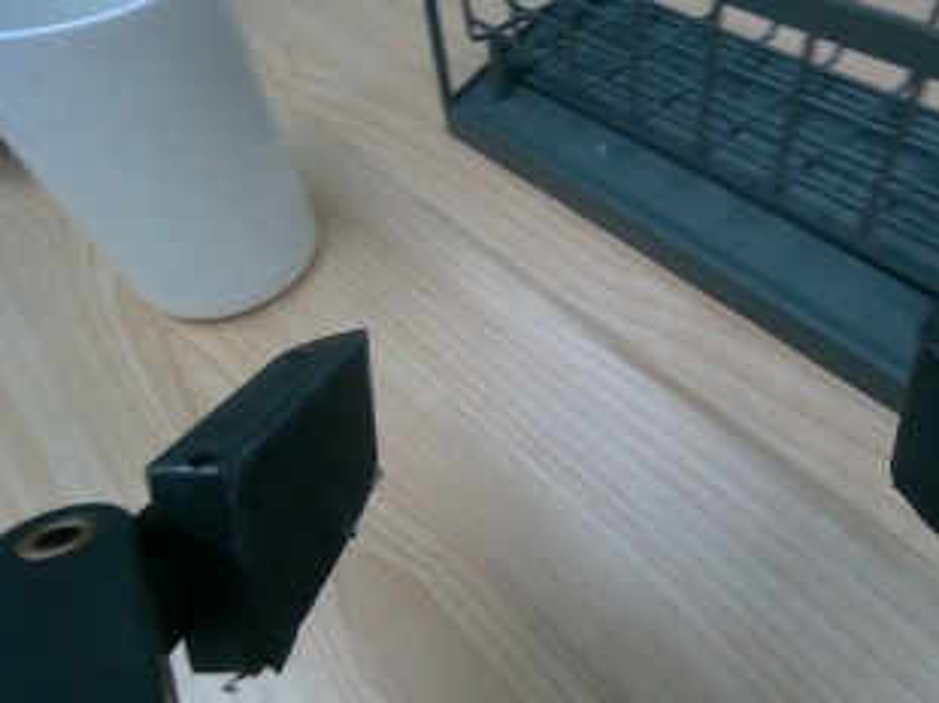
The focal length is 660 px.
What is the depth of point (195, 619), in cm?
6.5
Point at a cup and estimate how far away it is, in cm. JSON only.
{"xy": [98, 62], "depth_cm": 15.3}
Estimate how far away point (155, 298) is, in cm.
21.6
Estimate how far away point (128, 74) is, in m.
0.158
